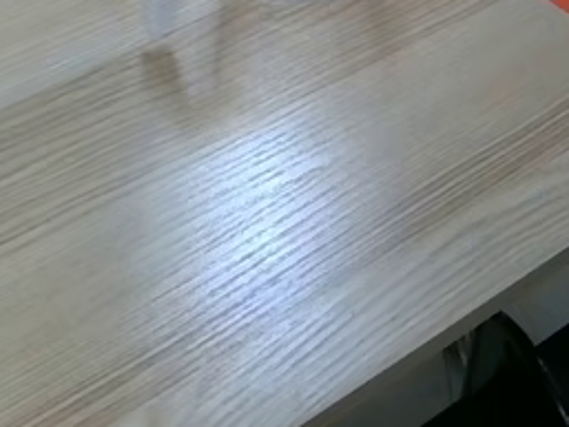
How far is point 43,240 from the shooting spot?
1.154 ft

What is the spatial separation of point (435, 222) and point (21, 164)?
0.18m

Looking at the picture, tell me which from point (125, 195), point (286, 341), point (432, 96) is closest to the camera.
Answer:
point (286, 341)

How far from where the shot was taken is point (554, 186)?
36.9cm

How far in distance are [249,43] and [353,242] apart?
12.5 cm

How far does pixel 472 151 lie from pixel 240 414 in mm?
153

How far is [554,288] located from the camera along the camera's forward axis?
0.43 m

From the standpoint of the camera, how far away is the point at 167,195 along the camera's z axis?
0.37 metres

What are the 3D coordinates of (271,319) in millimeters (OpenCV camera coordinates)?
(-6, 39, 332)

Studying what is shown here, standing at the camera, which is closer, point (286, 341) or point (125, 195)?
point (286, 341)

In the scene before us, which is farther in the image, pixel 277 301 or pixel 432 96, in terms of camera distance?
pixel 432 96

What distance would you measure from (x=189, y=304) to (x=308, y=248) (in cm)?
5.2

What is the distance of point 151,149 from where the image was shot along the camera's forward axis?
1.251 feet

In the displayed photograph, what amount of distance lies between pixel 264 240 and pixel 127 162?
0.238 ft

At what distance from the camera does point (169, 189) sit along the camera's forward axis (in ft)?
1.21

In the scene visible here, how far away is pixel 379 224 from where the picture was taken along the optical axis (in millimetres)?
357

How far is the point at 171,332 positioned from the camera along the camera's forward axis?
1.075 ft

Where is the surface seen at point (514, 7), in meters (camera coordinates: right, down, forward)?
(0.113, -0.103, 0.436)

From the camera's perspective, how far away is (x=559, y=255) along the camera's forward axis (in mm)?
352

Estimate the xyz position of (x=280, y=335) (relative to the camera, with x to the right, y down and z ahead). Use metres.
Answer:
(-0.002, 0.044, 0.327)

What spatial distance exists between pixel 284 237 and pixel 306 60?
103 millimetres

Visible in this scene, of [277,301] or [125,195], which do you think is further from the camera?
[125,195]

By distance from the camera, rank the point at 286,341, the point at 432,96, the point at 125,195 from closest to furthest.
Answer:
the point at 286,341 < the point at 125,195 < the point at 432,96
